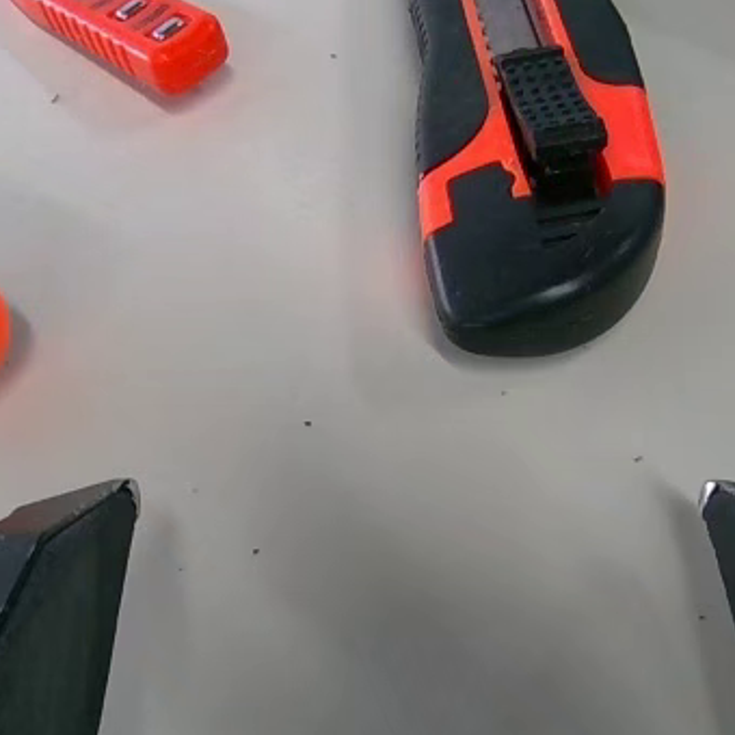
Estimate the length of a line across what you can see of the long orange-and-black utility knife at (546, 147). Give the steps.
Actual size: about 3.6 cm
Opposite edges: (417, 153), (657, 142)
Apparent size = sqrt((657 - 417)^2 + (153 - 142)^2) = 240 px
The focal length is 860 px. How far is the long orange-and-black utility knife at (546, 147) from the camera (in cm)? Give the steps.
Depth = focal length * actual size / apparent size = 860 * 3.6 / 240 = 12.9 cm
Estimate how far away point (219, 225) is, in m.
0.147
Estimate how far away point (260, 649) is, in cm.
10.8
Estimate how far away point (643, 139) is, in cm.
12.7
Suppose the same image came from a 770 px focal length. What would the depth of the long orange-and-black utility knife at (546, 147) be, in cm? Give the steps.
Depth = focal length * actual size / apparent size = 770 * 3.6 / 240 = 11.6 cm
